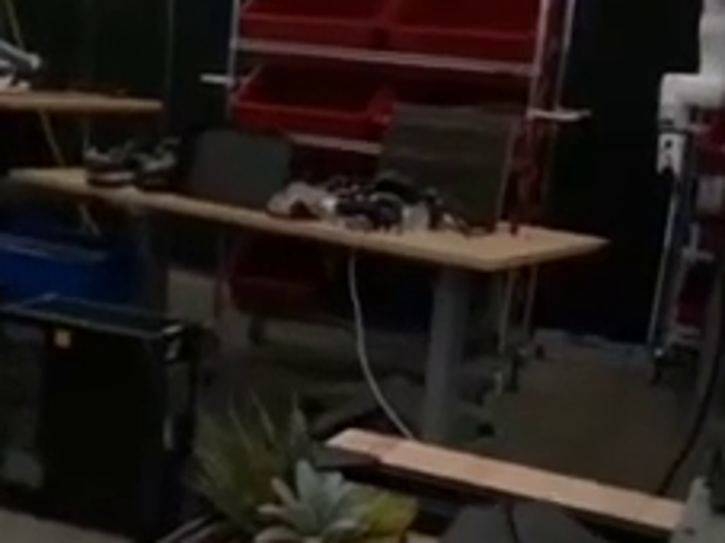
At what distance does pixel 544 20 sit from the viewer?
360.4 centimetres

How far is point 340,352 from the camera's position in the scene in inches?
143.57

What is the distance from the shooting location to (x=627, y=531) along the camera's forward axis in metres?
0.743

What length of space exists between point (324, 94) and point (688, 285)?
1464 millimetres

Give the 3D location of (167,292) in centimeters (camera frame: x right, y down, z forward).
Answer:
(-66.2, 7.8, 357.3)

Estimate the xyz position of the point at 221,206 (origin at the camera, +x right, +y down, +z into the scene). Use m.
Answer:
(-0.397, -0.180, 3.001)

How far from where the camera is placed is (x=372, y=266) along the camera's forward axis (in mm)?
3285

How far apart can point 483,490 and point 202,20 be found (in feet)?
12.153

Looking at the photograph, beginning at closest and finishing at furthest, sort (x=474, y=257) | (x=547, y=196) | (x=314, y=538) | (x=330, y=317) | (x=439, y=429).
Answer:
(x=314, y=538) < (x=474, y=257) < (x=439, y=429) < (x=330, y=317) < (x=547, y=196)

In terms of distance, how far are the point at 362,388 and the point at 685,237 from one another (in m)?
1.222

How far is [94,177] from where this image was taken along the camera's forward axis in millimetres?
3421

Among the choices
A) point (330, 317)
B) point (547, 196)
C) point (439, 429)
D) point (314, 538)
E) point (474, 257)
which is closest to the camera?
point (314, 538)

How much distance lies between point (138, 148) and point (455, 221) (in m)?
1.138

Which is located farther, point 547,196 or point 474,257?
point 547,196

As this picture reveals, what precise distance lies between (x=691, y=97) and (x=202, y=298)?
78.47 inches

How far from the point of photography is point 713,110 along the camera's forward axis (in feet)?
8.435

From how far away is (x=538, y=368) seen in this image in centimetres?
408.6

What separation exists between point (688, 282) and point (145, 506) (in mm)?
2057

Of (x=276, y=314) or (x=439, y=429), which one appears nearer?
(x=439, y=429)

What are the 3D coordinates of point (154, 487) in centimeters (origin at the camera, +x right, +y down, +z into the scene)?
(-51.1, 53.6, 253.7)

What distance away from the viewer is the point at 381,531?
22.85 inches

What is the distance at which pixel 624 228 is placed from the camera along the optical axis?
374.9 centimetres
